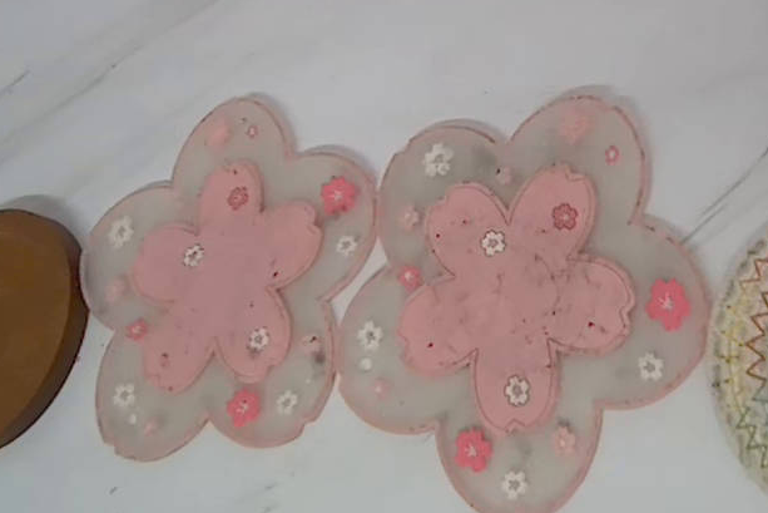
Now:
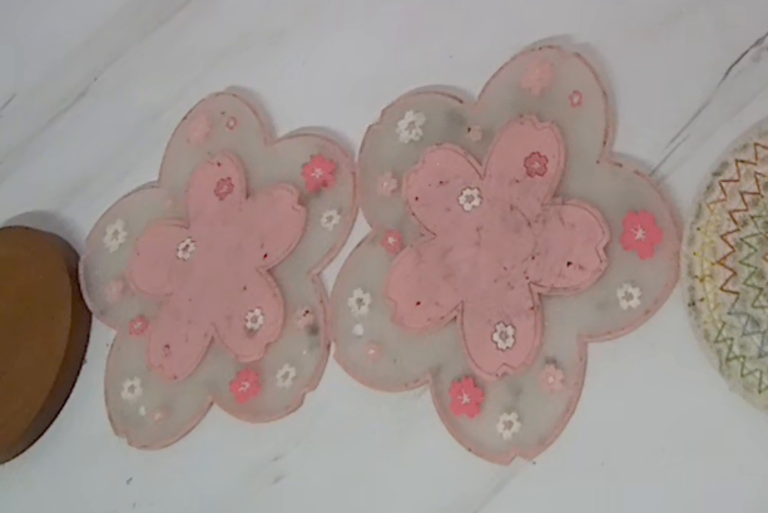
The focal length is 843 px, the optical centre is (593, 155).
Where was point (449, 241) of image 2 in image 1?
[468, 284]
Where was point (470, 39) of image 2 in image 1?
[507, 77]
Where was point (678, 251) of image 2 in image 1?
[705, 327]
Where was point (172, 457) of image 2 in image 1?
[160, 471]
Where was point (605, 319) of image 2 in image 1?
[624, 387]
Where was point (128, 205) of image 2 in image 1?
[137, 202]
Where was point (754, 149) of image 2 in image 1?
out of view
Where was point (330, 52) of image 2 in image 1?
[360, 70]
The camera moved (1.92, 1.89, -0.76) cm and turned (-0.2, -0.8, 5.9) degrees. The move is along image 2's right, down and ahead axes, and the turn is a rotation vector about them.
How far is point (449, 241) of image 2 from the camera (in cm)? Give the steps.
In image 1: (468, 284)
Lens distortion: small, but non-square pixels can throw off triangulation
Depth ≈ 35.0 cm
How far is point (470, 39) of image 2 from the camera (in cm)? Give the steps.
In image 1: (507, 77)
Lens distortion: small, but non-square pixels can throw off triangulation
Depth ≈ 37.9 cm
